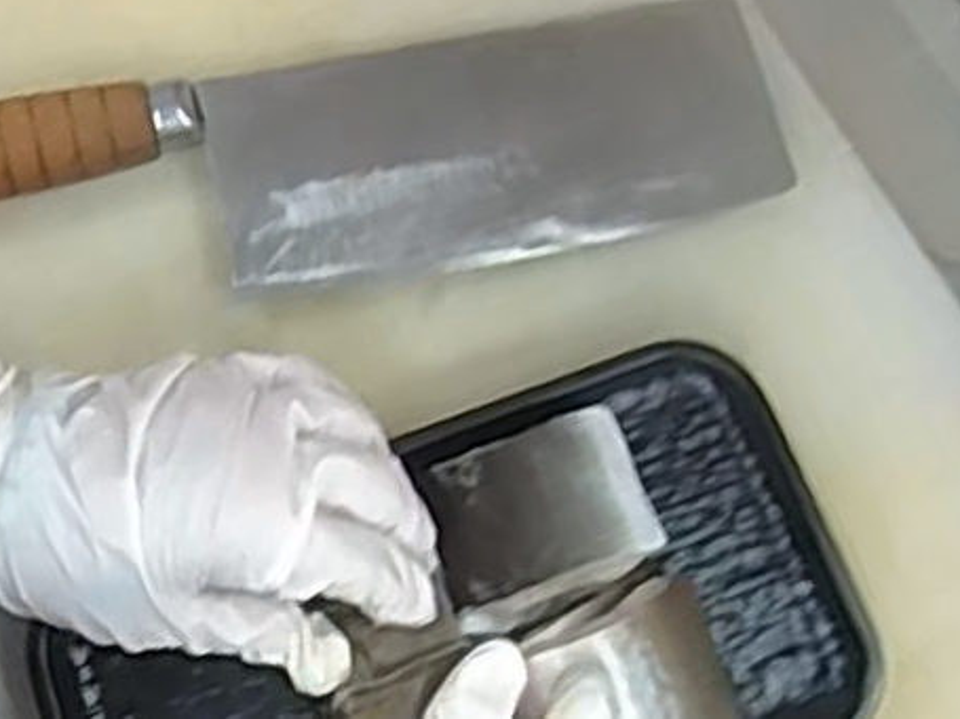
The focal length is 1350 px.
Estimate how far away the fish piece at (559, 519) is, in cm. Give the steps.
Edges: (443, 568), (645, 490)
Actual size ≈ 6.7 cm
Size in the image = √((645 - 443)² + (568 - 490)²) = 217 px
Depth = focal length · actual size / size in the image = 1350 · 6.7 / 217 = 41.7 cm
